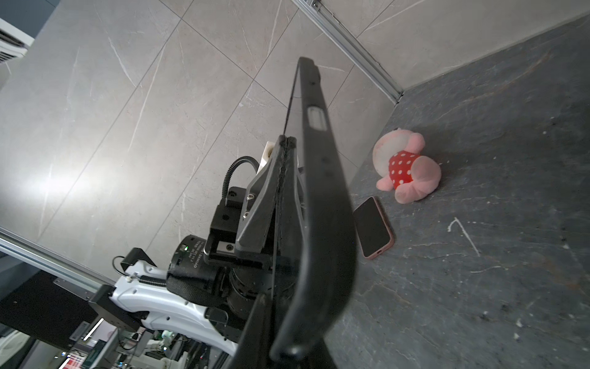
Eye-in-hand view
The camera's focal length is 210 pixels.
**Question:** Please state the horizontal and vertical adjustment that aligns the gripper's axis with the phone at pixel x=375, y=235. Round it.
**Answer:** Move the gripper 19 centimeters right and 20 centimeters down.

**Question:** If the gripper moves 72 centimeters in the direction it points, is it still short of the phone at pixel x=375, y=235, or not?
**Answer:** Nope

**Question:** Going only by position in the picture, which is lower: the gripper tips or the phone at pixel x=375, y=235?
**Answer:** The gripper tips are lower in the picture.

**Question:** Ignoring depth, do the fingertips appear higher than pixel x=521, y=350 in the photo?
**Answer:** Yep.

